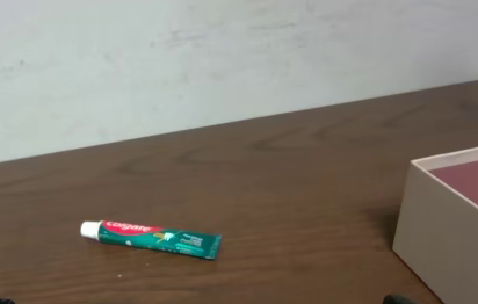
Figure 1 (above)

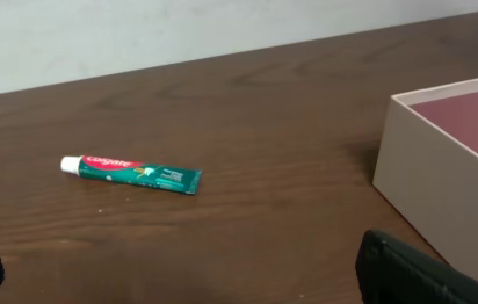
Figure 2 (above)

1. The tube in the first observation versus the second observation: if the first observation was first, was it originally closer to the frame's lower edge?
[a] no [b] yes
[b]
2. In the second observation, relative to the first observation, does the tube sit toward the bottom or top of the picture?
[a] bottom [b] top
[b]
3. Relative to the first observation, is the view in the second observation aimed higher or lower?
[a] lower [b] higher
[a]
